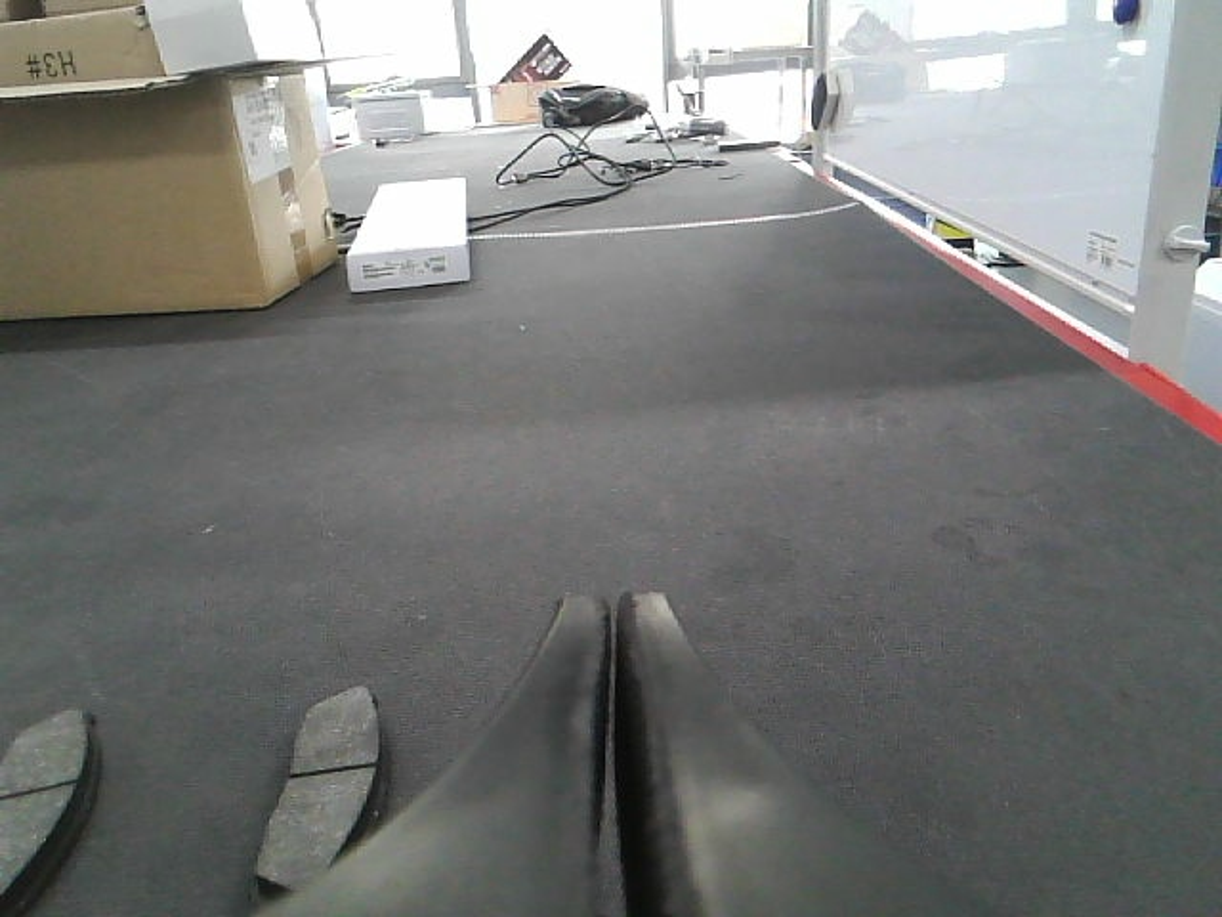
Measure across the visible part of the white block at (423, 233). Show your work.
Actual size ≈ 13.8 cm
Edges: (356, 239), (466, 230)
Apparent size = √((466 − 356)² + (239 − 230)²) = 110 px
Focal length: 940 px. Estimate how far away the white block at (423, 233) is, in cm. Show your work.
Depth = focal length × actual size / apparent size = 940 × 13.8 / 110 = 117.9 cm
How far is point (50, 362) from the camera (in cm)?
93.9
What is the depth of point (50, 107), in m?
0.99
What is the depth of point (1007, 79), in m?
0.98
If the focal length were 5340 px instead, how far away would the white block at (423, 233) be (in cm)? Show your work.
Depth = focal length × actual size / apparent size = 5340 × 13.8 / 110 = 669.9 cm
